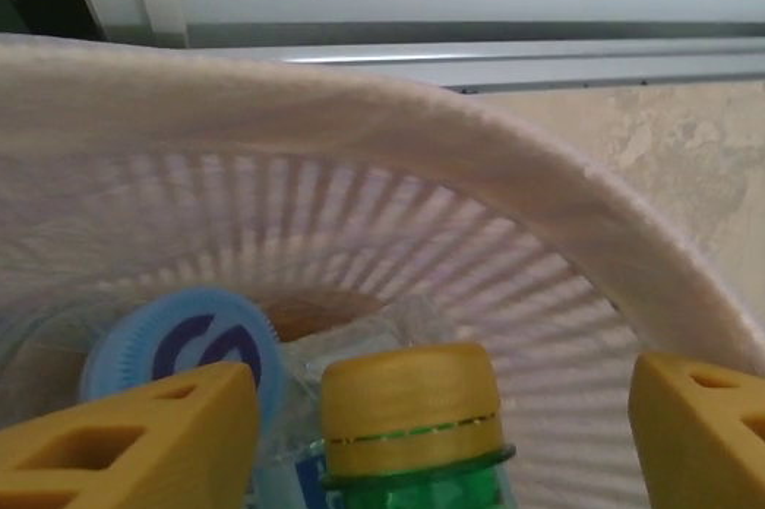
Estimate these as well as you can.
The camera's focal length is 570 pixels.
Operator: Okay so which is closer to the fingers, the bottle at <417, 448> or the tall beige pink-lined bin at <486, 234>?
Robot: the bottle
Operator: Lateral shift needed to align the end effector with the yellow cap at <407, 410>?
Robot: 0.5 cm to the left
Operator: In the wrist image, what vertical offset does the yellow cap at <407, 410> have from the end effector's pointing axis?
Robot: 0.6 cm down
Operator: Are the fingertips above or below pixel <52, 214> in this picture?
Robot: below
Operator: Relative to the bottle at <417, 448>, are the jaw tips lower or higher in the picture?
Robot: higher
